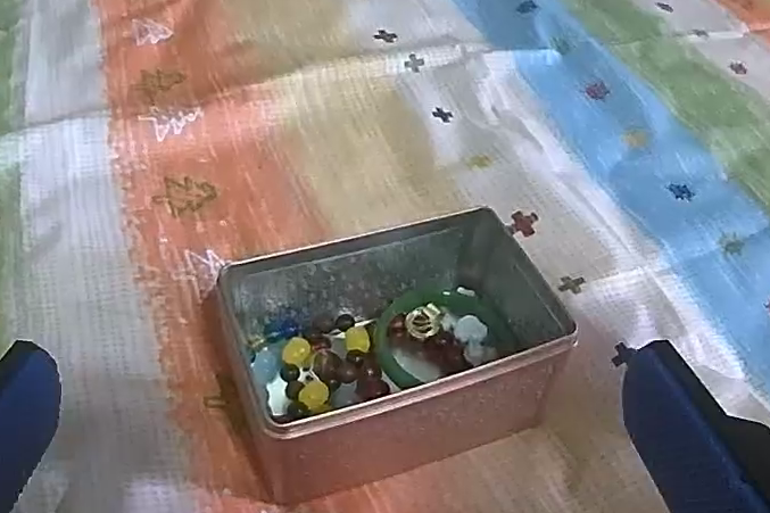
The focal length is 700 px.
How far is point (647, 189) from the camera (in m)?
0.460
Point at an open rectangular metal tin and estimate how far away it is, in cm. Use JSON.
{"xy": [407, 430], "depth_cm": 27.4}
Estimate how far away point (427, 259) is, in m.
0.354
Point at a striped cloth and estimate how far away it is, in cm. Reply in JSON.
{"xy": [328, 42], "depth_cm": 56.5}
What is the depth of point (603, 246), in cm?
39.7
